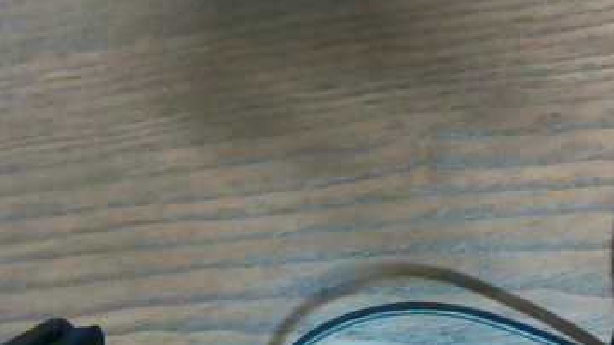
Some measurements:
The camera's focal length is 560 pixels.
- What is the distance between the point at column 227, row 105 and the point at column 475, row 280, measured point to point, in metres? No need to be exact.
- The distance from the point at column 227, row 105 to the point at column 475, row 280 is 0.12 metres.
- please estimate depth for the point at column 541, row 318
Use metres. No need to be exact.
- Seen from the camera, the point at column 541, row 318 lies at a depth of 0.21 metres.
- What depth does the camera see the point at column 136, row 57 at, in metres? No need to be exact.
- The camera sees the point at column 136, row 57 at a depth of 0.23 metres.
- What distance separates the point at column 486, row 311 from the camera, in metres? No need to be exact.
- The depth of the point at column 486, row 311 is 0.21 metres.
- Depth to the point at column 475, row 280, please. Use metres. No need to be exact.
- The point at column 475, row 280 lies at roughly 0.21 metres from the camera.
